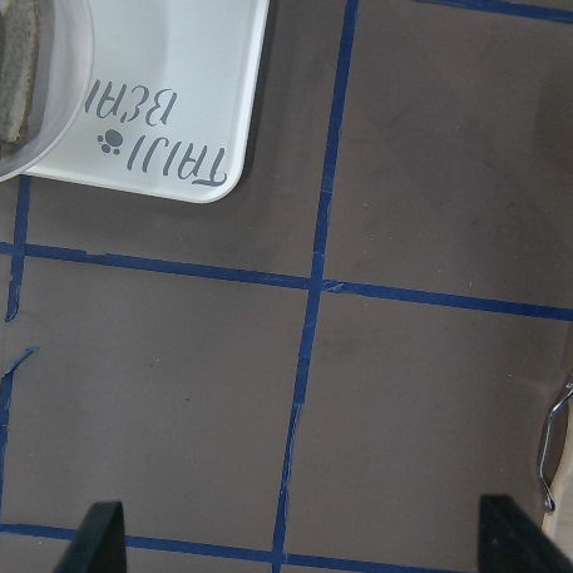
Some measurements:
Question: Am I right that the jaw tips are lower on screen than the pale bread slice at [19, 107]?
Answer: Yes.

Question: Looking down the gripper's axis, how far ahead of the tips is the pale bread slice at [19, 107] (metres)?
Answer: I'd say 0.295 metres.

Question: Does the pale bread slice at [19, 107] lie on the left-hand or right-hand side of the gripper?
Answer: Left!

